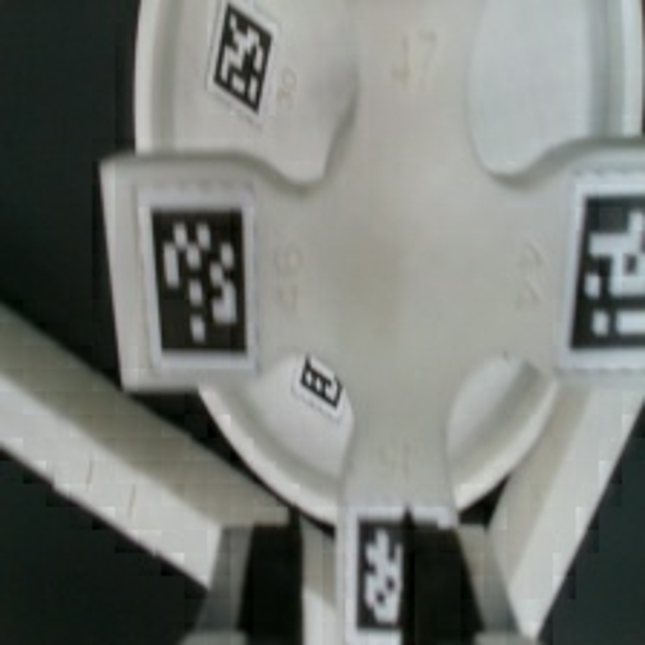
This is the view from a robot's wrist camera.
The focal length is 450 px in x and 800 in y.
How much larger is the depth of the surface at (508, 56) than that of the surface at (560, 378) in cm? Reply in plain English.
In this image, the surface at (508, 56) is behind the surface at (560, 378) by roughly 8.8cm.
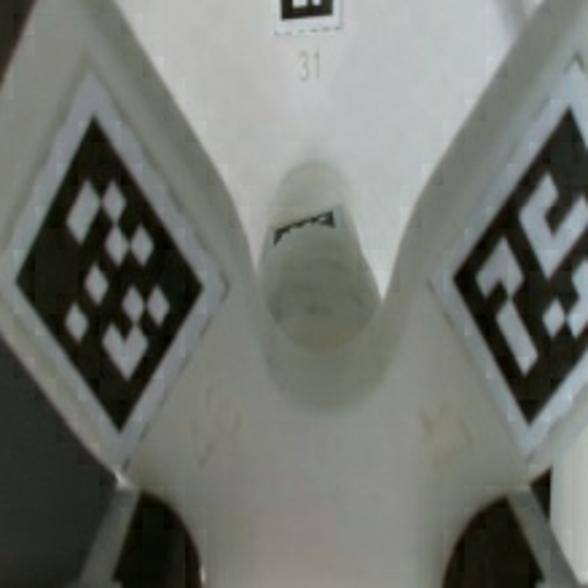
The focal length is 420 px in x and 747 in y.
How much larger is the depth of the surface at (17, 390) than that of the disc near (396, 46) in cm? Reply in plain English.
In this image, the surface at (17, 390) is behind the disc near (396, 46) by roughly 3.6cm.
